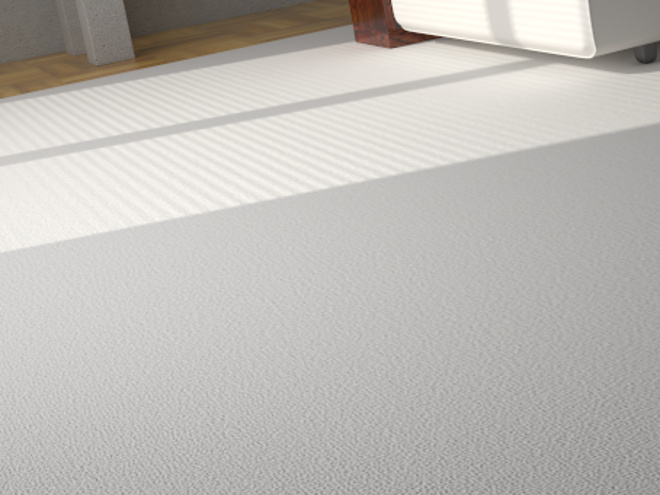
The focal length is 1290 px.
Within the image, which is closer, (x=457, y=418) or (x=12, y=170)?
(x=457, y=418)

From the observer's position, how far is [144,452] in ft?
7.00

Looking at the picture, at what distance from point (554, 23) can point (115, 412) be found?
259cm

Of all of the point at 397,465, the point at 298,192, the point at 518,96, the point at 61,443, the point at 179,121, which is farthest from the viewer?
the point at 179,121

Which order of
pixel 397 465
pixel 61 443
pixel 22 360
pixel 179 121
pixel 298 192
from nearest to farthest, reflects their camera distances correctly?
pixel 397 465
pixel 61 443
pixel 22 360
pixel 298 192
pixel 179 121

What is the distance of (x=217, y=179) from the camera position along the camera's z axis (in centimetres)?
385

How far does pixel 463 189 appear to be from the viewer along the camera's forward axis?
10.8ft

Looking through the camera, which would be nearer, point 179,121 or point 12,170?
point 12,170

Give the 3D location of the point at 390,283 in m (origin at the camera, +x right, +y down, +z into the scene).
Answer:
(0.13, 0.07, 2.69)

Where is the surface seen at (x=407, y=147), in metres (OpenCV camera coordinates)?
(0.23, -0.30, 3.83)

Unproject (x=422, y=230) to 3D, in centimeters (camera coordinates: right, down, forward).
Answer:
(22, -4, 301)

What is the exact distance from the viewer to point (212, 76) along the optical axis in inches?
227

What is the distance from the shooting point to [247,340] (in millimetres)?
2528

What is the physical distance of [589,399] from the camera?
6.56 ft

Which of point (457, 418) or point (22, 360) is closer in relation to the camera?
point (457, 418)

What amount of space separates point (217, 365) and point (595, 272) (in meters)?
0.76

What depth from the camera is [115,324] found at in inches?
109

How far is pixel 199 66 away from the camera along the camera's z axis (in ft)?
20.1

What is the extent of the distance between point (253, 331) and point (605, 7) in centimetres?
218

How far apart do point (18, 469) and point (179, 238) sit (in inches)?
47.6

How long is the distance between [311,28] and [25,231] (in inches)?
135

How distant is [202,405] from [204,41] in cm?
493

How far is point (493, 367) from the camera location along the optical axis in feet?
7.17
